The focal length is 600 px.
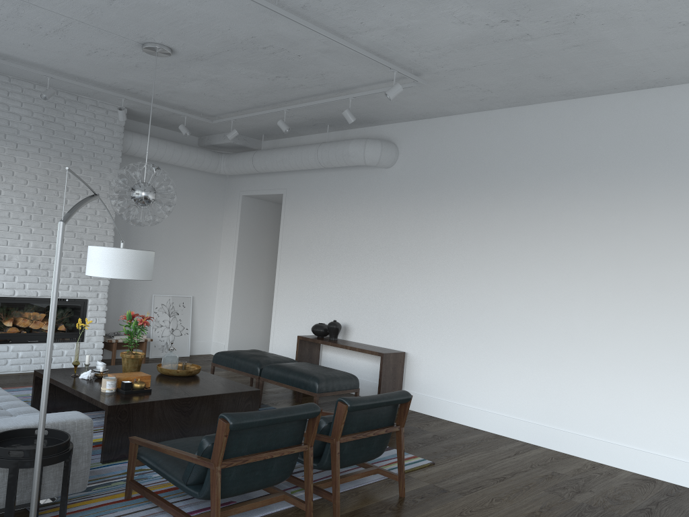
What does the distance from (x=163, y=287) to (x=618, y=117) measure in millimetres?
6188

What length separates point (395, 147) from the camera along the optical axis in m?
6.90

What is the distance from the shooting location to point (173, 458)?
3392 millimetres

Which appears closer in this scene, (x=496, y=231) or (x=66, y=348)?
(x=496, y=231)

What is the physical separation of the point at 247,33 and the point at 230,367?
3.39m

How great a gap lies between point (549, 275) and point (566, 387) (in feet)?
3.36

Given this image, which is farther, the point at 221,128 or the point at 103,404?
the point at 221,128

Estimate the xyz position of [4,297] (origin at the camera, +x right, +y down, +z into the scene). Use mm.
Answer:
(-3697, 428, 6485)

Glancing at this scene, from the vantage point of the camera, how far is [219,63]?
5.42 meters

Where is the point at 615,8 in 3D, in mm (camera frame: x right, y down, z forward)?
(1688, -1558, 3719)

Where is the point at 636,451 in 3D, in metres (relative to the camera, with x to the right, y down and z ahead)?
(2.41, 1.59, 4.93)

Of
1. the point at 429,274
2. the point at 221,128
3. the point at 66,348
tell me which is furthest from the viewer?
the point at 221,128

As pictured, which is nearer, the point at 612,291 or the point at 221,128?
the point at 612,291

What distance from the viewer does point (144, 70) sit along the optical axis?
5.82 meters

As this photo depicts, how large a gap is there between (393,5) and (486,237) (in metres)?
2.79

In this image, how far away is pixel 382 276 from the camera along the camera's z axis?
6.94m

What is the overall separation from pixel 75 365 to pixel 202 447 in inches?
91.3

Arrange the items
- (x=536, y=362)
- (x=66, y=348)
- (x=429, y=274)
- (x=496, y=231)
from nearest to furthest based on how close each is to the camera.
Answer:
(x=536, y=362) → (x=496, y=231) → (x=429, y=274) → (x=66, y=348)

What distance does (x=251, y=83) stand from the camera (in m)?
5.95

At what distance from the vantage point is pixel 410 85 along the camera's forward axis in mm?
5328

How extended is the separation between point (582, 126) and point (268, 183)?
176 inches

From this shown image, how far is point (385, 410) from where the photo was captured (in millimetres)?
3872

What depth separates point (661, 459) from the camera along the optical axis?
189 inches
